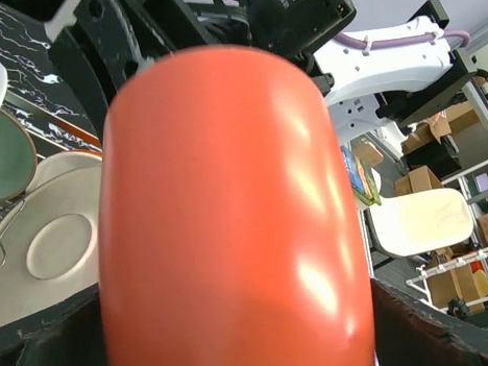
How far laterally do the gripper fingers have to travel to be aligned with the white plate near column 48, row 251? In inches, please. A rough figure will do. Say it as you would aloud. left: seven inches
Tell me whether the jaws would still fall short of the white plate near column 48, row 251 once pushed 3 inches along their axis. yes
